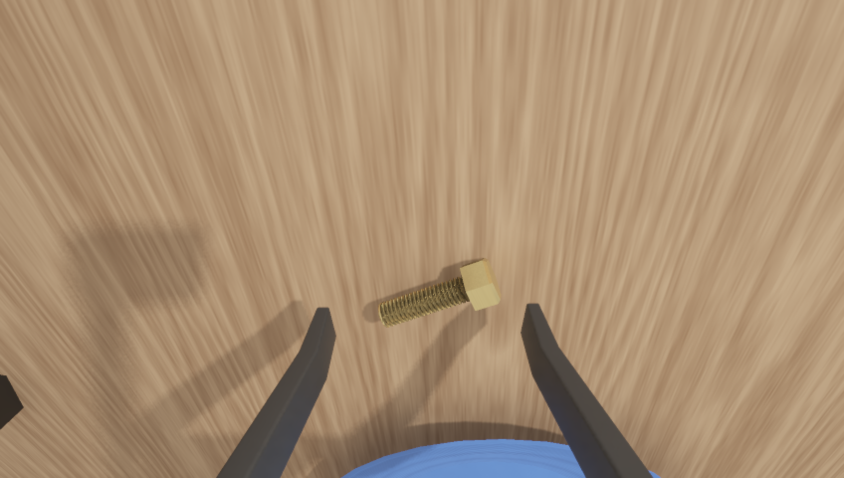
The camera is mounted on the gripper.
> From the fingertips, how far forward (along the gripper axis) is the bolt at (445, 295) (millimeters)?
12 mm
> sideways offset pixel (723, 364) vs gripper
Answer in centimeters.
15.0 cm right
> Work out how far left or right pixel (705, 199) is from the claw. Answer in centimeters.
10.7 cm right
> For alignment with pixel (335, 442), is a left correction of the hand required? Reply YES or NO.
YES
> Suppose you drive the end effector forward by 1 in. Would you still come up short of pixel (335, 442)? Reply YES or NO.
NO
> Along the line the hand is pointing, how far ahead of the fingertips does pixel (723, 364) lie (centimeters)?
1.2 cm
